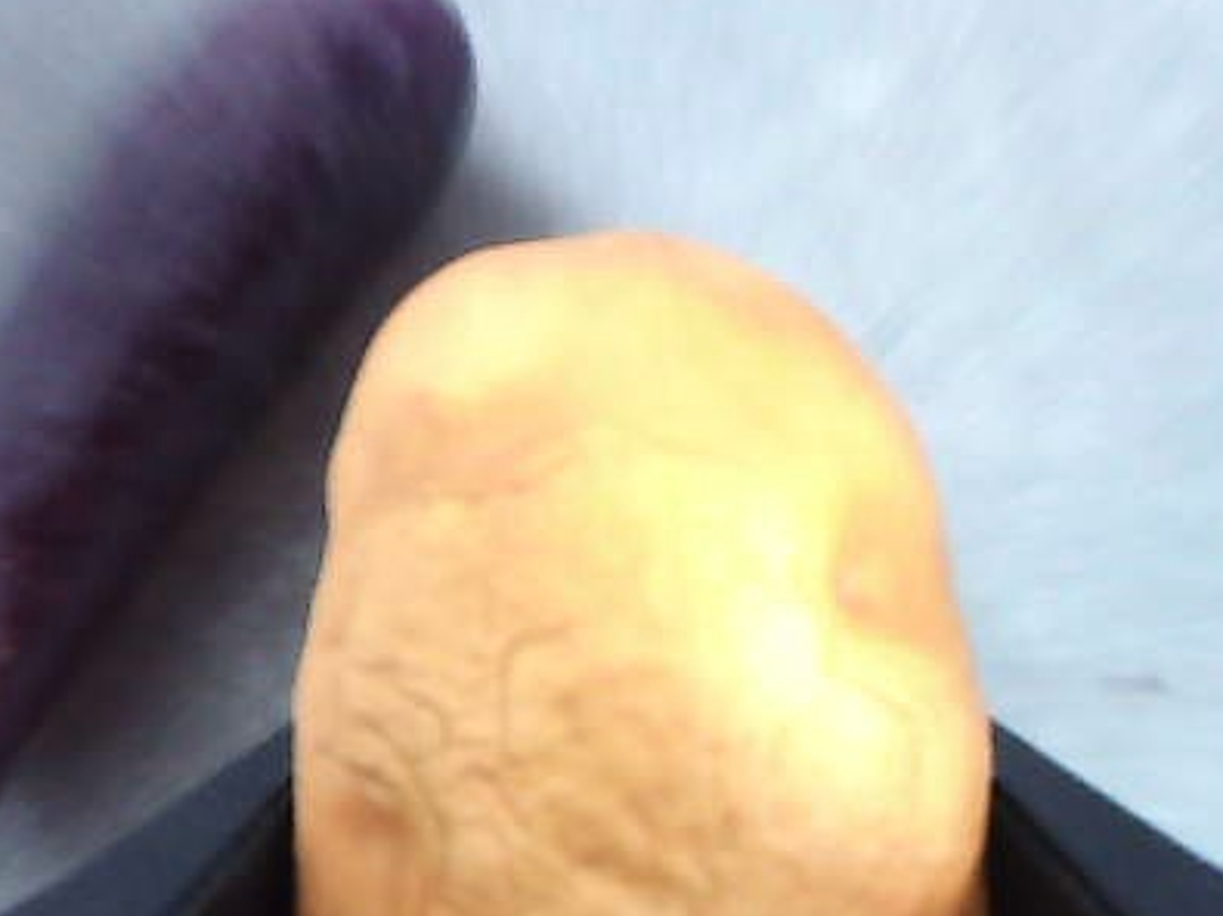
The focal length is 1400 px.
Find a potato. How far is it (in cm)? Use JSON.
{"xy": [645, 738], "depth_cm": 8.5}
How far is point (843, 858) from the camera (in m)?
0.085
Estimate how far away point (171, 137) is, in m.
0.202
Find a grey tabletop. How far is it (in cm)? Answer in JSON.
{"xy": [1171, 177], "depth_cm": 23.0}
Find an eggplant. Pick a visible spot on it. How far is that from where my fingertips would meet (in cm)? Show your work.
Where the fingertips would meet: at (636, 740), depth ~ 13.3 cm
Eggplant: at (153, 425), depth ~ 20.0 cm
Ahead = object depth - fingertip depth = 20.0 - 13.3 = 6.7 cm
Right of the fingertips ~ -6.9 cm
Down from the fingertips ~ -3.1 cm
Distance = sqrt(ahead**2 + right**2 + down**2) = sqrt(6.7**2 + (-6.9)**2 + (-3.1)**2) = 10.1 cm
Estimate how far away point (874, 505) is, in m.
0.099
